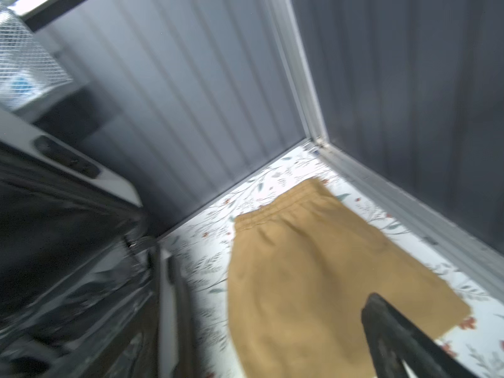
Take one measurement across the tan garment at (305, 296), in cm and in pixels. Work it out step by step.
True size ≈ 24.5 cm
Edges: (233, 341), (392, 243)
Apparent size = √((392 − 233)² + (341 − 243)²) = 187 px
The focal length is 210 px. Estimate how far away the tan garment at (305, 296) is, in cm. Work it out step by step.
Distance = focal length × true size / apparent size = 210 × 24.5 / 187 = 27.5 cm
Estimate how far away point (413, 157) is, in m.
0.323
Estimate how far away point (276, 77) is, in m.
0.499
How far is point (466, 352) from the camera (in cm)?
20.7
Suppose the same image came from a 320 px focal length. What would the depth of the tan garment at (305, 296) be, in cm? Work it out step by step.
Distance = focal length × true size / apparent size = 320 × 24.5 / 187 = 41.9 cm
